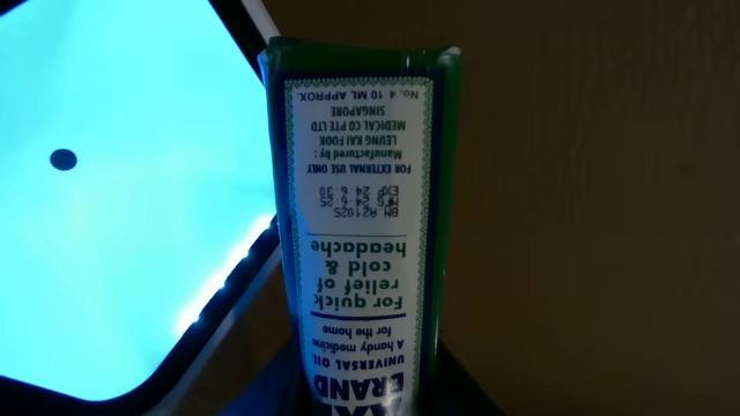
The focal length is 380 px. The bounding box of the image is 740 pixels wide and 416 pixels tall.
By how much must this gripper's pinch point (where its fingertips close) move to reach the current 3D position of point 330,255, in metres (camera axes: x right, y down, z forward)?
(-0.006, -0.027, -0.035)

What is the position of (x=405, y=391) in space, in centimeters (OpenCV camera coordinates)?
(0.7, 3.3, 6.7)

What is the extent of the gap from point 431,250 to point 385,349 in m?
0.02

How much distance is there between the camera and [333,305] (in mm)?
61

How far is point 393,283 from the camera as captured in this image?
0.202ft

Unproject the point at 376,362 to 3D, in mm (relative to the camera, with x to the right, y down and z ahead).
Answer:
(2, 26, 63)

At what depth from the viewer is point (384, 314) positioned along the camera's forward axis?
6.2 cm

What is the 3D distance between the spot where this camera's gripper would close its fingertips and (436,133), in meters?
0.06

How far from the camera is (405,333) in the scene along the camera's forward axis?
0.06 metres

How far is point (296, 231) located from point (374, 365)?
2.6 cm

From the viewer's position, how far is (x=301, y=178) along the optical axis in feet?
0.19

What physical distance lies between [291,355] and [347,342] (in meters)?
0.02

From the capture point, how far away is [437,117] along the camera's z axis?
0.06 m

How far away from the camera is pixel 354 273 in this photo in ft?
0.20

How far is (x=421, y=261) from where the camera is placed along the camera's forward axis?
63mm

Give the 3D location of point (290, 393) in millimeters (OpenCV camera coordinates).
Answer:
(-13, 32, 64)

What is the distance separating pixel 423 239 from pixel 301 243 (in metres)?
0.02

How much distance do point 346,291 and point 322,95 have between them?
0.03 m

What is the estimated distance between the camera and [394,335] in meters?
0.06

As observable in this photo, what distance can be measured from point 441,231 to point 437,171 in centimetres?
1.1
